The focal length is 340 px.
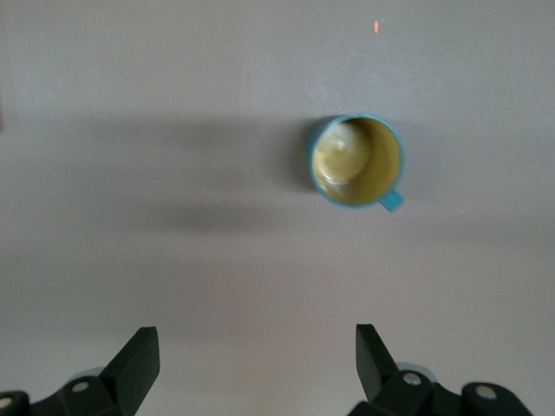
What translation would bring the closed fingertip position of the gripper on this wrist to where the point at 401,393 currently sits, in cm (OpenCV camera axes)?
(4.7, -0.6, -6.6)

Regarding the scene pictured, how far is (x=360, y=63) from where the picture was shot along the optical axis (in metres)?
0.35

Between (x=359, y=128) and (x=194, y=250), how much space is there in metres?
0.24

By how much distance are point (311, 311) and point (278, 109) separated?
0.26 meters

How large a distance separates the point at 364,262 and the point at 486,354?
221 mm

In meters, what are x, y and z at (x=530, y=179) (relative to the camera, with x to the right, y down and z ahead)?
(0.290, -0.034, 0.385)

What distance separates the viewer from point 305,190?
392mm

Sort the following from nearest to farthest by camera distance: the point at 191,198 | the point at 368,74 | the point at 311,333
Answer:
the point at 368,74 → the point at 191,198 → the point at 311,333

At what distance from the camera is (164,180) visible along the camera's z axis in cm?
39.1

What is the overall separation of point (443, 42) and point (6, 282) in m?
0.59

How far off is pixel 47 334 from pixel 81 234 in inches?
6.34

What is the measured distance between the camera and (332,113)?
1.208 ft

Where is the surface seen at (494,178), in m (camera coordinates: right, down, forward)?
(0.249, -0.035, 0.385)

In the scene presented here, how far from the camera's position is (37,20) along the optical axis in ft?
1.14

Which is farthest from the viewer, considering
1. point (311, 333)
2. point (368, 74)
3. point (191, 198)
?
point (311, 333)

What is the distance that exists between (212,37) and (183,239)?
0.23m

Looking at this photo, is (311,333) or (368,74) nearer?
(368,74)

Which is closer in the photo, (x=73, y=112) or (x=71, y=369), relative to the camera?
(x=73, y=112)

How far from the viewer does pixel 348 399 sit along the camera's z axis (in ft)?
1.55

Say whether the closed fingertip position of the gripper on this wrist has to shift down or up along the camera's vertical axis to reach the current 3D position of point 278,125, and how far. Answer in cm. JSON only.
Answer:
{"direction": "up", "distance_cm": 15.3}

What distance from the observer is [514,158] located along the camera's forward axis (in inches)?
14.90

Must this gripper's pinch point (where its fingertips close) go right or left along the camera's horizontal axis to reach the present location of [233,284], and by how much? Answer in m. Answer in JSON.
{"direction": "left", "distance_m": 0.048}

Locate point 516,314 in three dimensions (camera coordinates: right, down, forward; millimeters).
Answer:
(308, 136, 432)

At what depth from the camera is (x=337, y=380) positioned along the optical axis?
0.46 m

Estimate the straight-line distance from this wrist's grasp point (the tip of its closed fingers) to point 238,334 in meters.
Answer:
0.30

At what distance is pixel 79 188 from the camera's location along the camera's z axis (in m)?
0.40

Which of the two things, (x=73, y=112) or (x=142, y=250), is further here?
(x=142, y=250)
